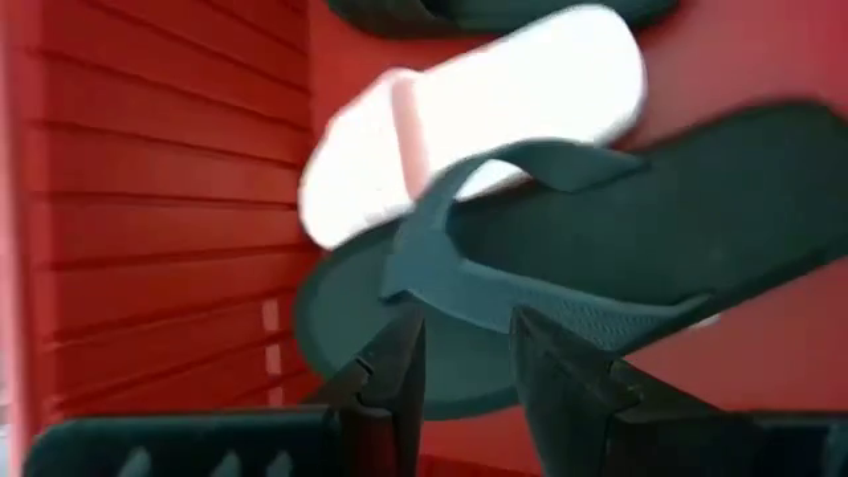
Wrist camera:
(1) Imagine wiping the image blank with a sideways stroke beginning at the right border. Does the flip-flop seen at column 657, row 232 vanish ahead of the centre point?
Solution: Yes.
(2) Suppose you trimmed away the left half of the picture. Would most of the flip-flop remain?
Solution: Yes.
